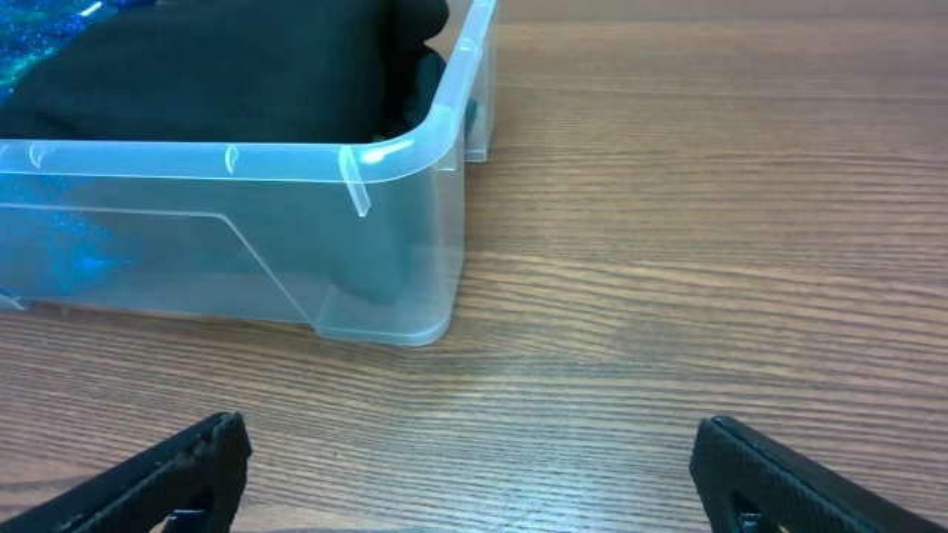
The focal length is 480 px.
the black cloth near x=228, y=71 forward offset from the fingertips along the approach axis (cm) = 14.8
the black cloth near x=228, y=71 offset from gripper (L/R) (cm) = left 10.4
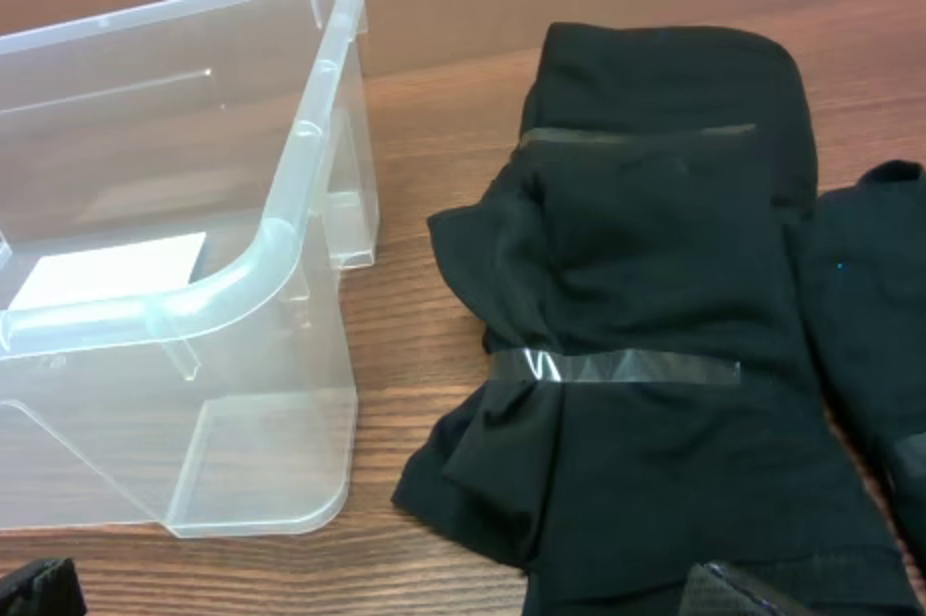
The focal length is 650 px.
the black cloth near x=909, y=253 forward offset from the fingertips along the approach axis (cm) = 16.5
the black cloth near x=909, y=253 offset from gripper (L/R) (cm) = right 19.8
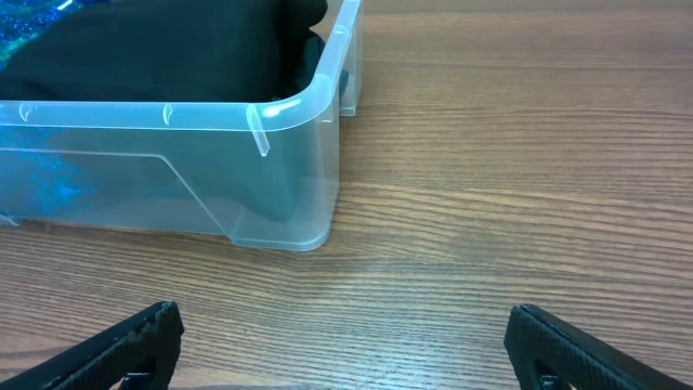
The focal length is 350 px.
the black cloth near x=133, y=50 forward offset from the fingertips along the approach axis (cm) = 14.7
the black cloth near x=133, y=50 offset from gripper (L/R) (cm) = left 12.4
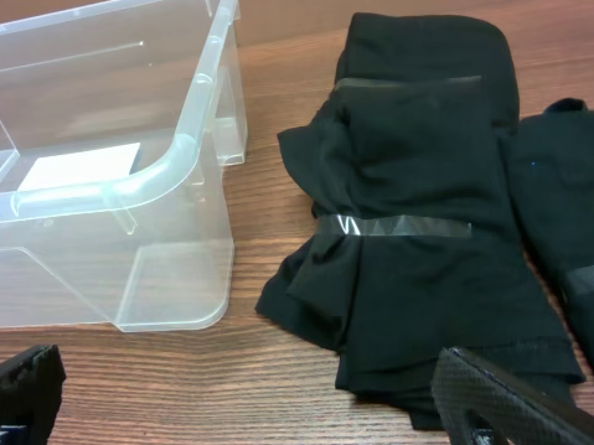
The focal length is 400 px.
the black cloth near x=578, y=151 forward offset from the fingertips along the approach axis (cm) = 16.7
the black cloth near x=578, y=151 offset from gripper (L/R) (cm) = right 20.0
